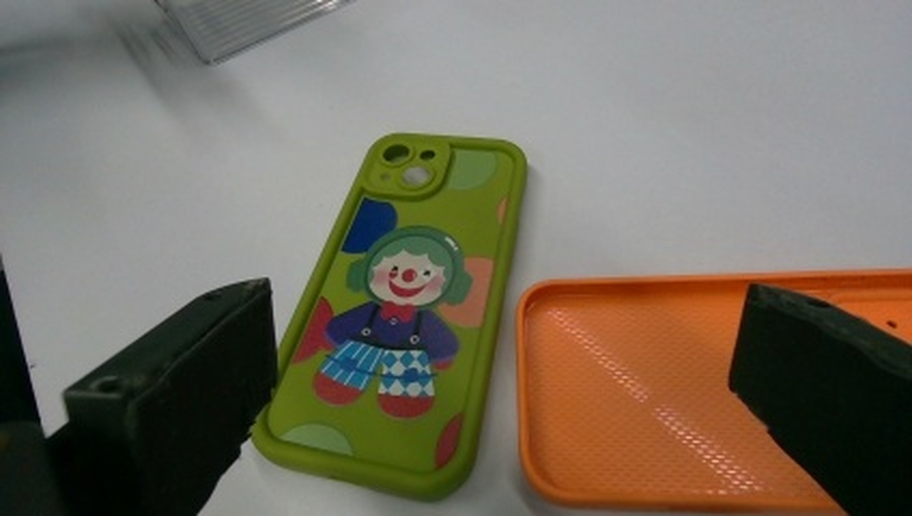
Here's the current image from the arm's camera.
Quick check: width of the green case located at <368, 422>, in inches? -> 2.9 in
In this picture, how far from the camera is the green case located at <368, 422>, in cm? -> 14.7 cm
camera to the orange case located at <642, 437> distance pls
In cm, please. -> 14.4 cm
